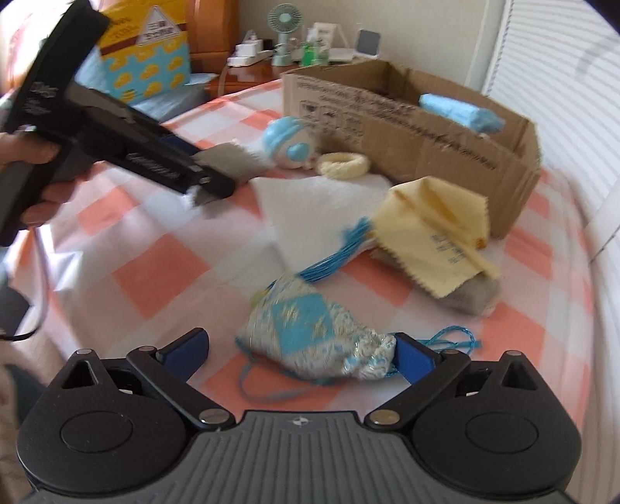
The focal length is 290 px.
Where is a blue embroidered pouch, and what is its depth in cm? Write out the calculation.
Location: (310, 341)
Edge pixels: (300, 378), (339, 304)
Apparent span = √((339 − 300)² + (378 − 304)²) = 84 px
True span ≈ 4.2 cm
Depth = focal length × true span / apparent span = 290 × 4.2 / 84 = 14.5 cm
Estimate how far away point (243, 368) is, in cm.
14.1
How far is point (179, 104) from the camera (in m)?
0.583
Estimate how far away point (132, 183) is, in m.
0.243
